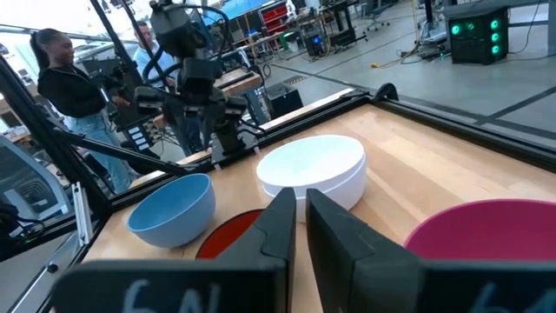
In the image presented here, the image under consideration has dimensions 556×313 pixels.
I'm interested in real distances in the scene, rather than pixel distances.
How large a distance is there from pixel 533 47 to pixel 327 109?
3.624 m

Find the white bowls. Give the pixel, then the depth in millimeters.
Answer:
[313,169], 475 millimeters

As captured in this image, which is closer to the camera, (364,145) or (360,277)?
(360,277)

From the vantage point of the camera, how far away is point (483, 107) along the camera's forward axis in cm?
234.8

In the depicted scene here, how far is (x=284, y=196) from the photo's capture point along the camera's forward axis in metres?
0.096

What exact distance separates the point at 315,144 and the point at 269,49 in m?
4.907

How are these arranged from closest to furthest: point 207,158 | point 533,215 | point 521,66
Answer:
point 533,215 → point 207,158 → point 521,66

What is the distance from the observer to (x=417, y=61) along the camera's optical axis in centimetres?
399.1

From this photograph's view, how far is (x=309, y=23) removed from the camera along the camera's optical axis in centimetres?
489.9

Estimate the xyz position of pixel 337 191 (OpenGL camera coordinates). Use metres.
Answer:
(0.077, -0.046, -0.354)

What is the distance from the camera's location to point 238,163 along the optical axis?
2.332 feet

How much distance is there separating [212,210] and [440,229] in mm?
345

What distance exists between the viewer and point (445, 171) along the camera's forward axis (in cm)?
39.3

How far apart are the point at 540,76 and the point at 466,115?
0.828 m

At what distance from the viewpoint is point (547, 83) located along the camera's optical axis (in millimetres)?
2308

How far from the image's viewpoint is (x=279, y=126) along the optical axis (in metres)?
0.791

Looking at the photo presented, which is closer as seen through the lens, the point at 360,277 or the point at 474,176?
the point at 360,277

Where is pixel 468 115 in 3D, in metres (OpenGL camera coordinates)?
(1.603, 0.332, -2.328)
